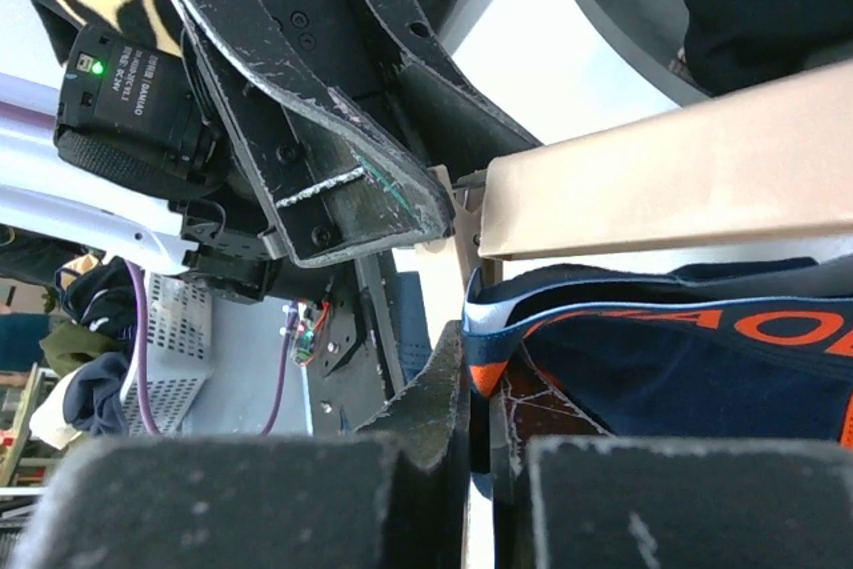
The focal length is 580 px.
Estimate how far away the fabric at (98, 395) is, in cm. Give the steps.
Real span ≈ 6.9 cm
Opposite edges: (64, 395), (119, 395)
Apparent span = 119 − 64 = 55 px
Depth = focal length × real span / apparent span = 580 × 6.9 / 55 = 72.8 cm
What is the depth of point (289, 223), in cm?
19.4
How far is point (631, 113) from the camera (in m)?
0.332
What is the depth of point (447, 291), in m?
0.163
